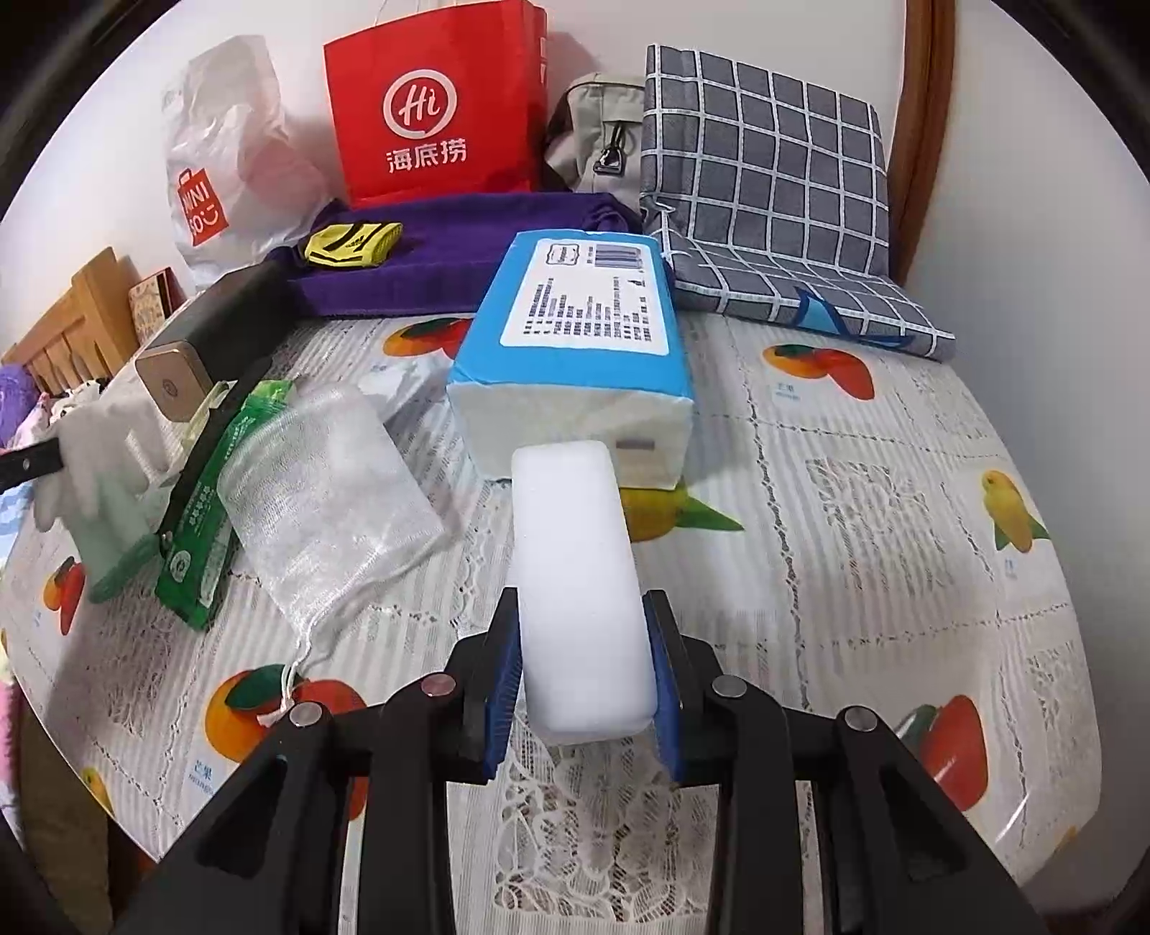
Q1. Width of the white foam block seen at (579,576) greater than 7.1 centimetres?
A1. no

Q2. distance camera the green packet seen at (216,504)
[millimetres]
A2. Depth: 163 millimetres.

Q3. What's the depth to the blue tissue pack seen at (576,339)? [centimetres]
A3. Somewhere near 16.2 centimetres.

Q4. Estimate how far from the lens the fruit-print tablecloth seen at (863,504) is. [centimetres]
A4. 18.6 centimetres, roughly.

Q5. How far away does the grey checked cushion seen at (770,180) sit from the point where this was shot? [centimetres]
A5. It's about 31.6 centimetres away.

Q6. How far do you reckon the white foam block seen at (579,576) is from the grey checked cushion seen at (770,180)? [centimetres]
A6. That's roughly 41.5 centimetres.

